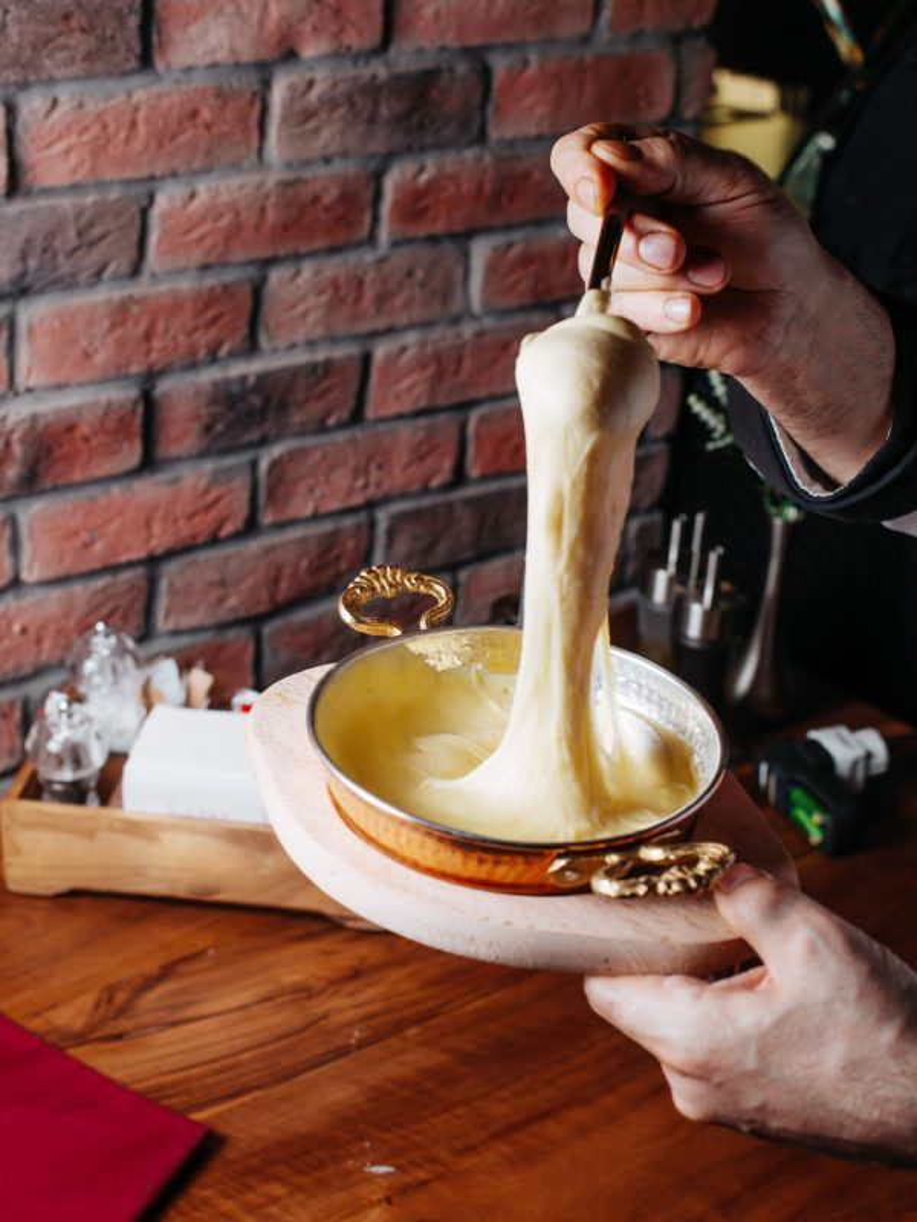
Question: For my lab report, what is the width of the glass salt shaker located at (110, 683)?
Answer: 4.4cm

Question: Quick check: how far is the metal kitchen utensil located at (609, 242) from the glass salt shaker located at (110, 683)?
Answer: 54.8cm

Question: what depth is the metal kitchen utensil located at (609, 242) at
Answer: 107.1cm

